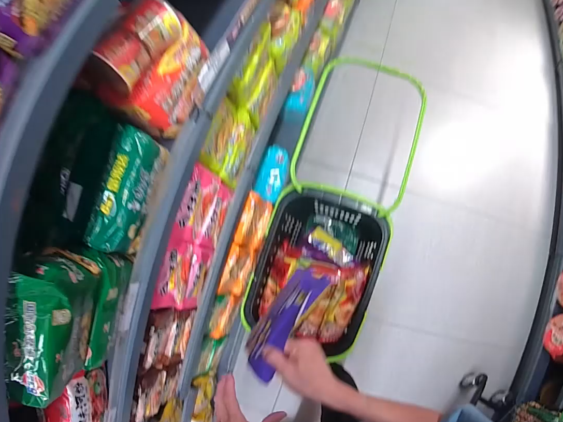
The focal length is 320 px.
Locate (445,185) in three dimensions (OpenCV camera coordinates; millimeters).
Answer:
(778, -117, 1369)

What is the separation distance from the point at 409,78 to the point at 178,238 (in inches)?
35.07

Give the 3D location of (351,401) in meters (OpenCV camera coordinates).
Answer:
(0.091, 0.265, 0.372)

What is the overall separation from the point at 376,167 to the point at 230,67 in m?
0.98

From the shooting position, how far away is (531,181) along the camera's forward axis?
1.28 meters

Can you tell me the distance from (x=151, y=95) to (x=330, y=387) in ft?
1.69

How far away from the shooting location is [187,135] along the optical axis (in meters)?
0.56

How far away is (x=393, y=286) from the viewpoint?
4.436 ft

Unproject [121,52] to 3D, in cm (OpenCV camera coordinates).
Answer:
(-24.3, -22.9, 38.5)

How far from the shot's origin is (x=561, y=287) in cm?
104.5

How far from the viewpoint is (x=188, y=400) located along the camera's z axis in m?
0.97

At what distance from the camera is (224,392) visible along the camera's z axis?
1.493 feet

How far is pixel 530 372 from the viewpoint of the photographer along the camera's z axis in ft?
3.42

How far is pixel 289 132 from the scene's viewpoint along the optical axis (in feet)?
4.21

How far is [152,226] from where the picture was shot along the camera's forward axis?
0.54m

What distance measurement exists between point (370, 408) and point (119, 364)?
0.47 metres
